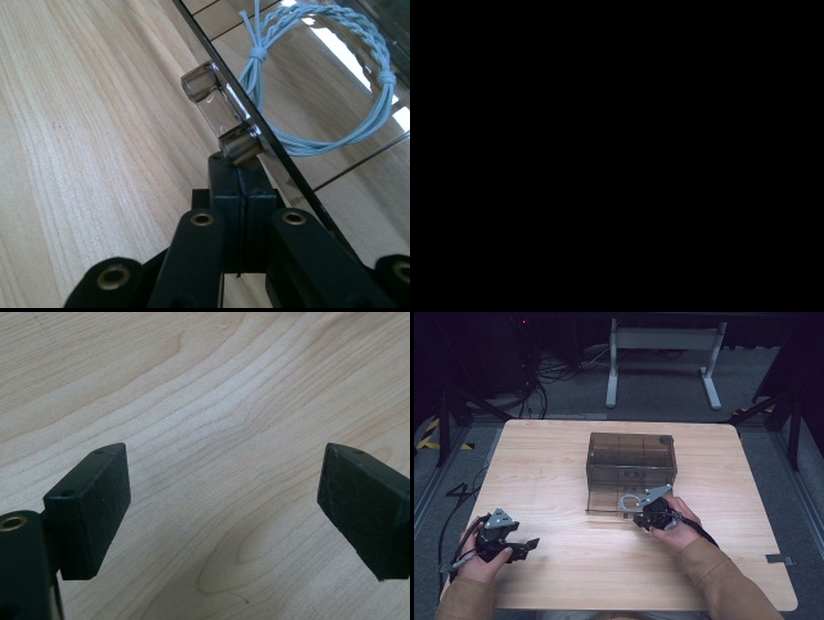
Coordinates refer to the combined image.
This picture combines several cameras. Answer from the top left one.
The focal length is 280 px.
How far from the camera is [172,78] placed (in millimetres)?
137

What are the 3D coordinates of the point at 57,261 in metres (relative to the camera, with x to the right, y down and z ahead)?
(-0.059, 0.042, 0.111)

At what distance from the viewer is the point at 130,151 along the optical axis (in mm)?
125

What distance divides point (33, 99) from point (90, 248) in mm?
77

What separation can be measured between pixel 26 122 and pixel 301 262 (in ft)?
0.433

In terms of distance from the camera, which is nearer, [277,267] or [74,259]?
[277,267]

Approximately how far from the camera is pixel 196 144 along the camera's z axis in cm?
12.6

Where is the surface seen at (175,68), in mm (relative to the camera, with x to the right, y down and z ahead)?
(-15, -43, 139)

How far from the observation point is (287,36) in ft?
0.476

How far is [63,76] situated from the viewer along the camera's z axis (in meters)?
0.138

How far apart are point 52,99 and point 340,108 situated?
13.8 cm

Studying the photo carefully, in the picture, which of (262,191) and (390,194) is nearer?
(262,191)

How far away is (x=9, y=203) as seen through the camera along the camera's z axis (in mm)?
118

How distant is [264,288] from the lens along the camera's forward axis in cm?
10.6

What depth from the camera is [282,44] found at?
0.143 metres

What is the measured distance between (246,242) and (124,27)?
127mm
